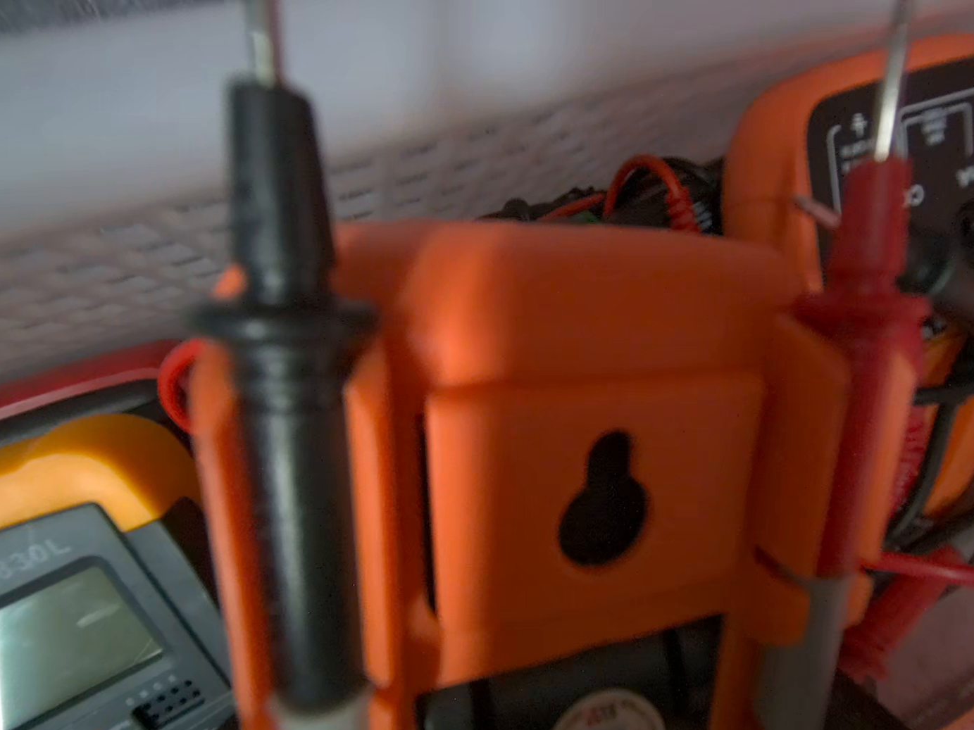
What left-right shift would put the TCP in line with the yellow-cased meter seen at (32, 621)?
Just about 0.095 m to the left.

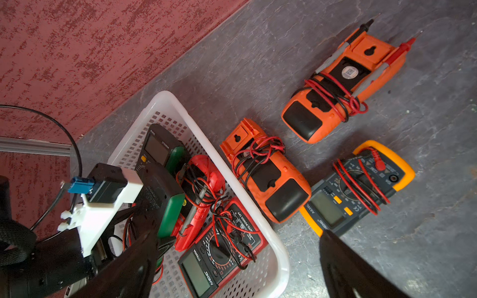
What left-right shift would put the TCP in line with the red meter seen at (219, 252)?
Just about 0.029 m to the left.

